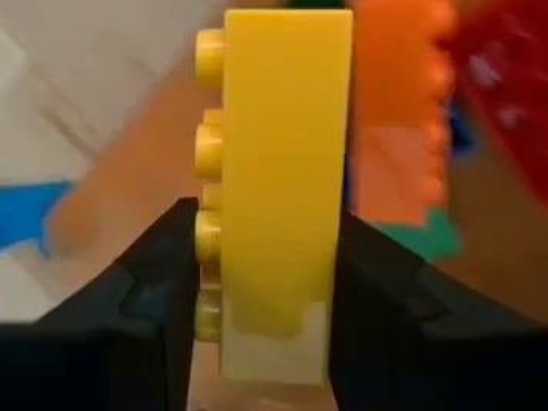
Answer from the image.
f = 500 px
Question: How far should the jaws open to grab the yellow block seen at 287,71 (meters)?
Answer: Looks like 0.019 m.

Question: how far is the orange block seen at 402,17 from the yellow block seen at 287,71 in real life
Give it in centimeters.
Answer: Straight line: 6.2 cm.

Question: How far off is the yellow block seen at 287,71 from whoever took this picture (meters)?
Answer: Estimated at 0.075 m.

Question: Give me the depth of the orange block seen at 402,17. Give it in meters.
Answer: 0.122 m or so.

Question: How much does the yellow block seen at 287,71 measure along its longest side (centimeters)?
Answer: Looks like 6.3 cm.

